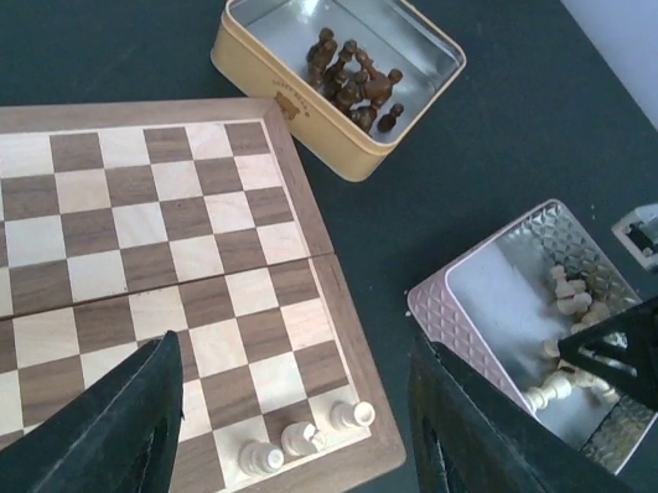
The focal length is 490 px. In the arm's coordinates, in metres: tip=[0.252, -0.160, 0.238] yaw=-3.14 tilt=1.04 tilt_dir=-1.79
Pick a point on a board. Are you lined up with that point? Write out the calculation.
Board: pixel (67, 233)
Where the gripper would land if lowered straight down: (165, 446)
Gap right in the picture ≈ -0.077 m
Gap up in the picture ≈ 0.114 m
Picture right, in the arm's axes = (cos(yaw), sin(yaw)) = (cos(-3.14), sin(-3.14)) = (-1.000, -0.002)
Picture up, in the arm's axes = (-sin(yaw), cos(yaw)) = (0.002, -1.000)
Move = gap right × picture right + gap up × picture up = -0.077 × (-1.000, -0.002) + 0.114 × (0.002, -1.000) = (0.077, -0.114) m
Target = tip + move = (0.252, -0.160) + (0.077, -0.114) = (0.329, -0.274) m
Length of the move = √(0.077² + (-0.114)²) = 0.138 m
Lined up (within 0.02 m)? 0.138 ≥ 0.02, so no
